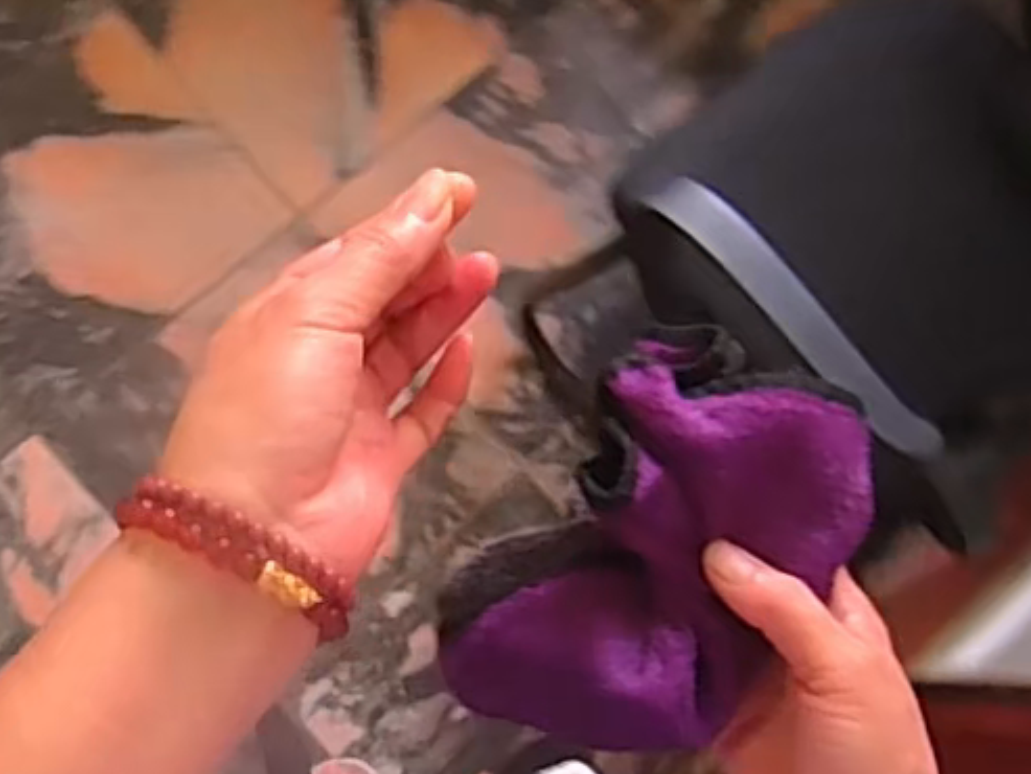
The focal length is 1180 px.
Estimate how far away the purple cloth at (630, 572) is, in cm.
42.7
